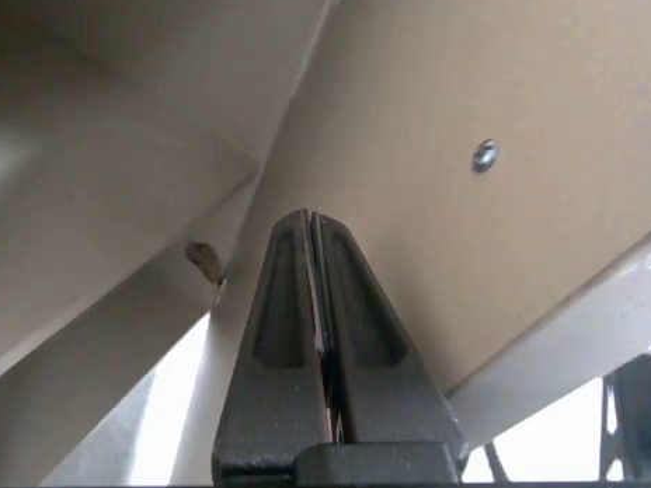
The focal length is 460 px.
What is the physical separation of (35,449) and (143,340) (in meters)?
0.183

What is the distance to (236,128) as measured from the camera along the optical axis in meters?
0.526

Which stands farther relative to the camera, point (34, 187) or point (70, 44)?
point (70, 44)

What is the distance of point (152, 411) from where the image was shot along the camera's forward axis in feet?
2.216

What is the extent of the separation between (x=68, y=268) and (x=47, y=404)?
0.873 feet

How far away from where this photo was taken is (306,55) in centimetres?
44.7

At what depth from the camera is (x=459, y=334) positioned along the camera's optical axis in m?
0.134

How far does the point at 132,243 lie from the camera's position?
14.57 inches

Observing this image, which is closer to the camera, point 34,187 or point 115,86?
point 34,187

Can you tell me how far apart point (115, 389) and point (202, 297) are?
0.604 ft

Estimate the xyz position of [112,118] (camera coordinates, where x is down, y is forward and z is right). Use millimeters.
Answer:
(-140, 487, -237)

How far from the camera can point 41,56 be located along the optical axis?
1.712ft

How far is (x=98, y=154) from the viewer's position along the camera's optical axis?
43.5 cm

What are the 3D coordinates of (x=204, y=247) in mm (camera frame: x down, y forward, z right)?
(5, 618, -169)

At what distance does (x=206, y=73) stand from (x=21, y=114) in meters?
0.198

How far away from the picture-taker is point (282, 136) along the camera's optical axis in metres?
0.477

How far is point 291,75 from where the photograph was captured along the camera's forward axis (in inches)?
18.38

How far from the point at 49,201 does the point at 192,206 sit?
12.5cm

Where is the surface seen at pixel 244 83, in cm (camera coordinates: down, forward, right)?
(-17.5, 49.3, -8.9)

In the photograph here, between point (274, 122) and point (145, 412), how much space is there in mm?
480

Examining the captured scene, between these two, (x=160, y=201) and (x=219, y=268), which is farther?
(x=219, y=268)
